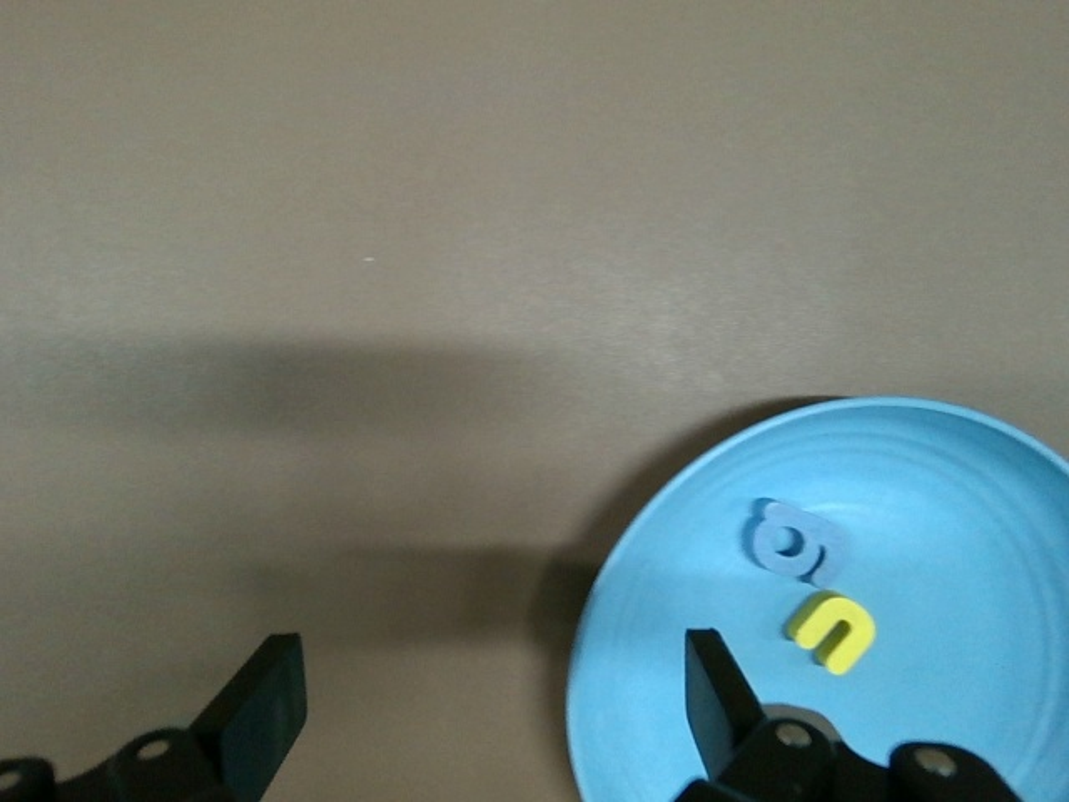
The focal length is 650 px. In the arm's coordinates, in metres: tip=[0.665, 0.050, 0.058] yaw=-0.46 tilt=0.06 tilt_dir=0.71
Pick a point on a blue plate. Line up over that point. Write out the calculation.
Blue plate: at (947, 500)
Spot straight below the gripper: (501, 563)
Gap right in the picture ≈ 0.153 m
Gap up in the picture ≈ 0.021 m
Picture right, in the arm's axes = (cos(yaw), sin(yaw)) = (cos(-0.46), sin(-0.46)) = (0.896, -0.444)
Picture up, in the arm's axes = (-sin(yaw), cos(yaw)) = (0.444, 0.896)
Move = gap right × picture right + gap up × picture up = 0.153 × (0.896, -0.444) + 0.021 × (0.444, 0.896) = (0.146, -0.049) m
Target = tip + move = (0.665, 0.050) + (0.146, -0.049) = (0.811, 0.001) m
Length of the move = √(0.146² + (-0.049)²) = 0.154 m
Already lined up (within 0.02 m)? 0.154 ≥ 0.02, so no
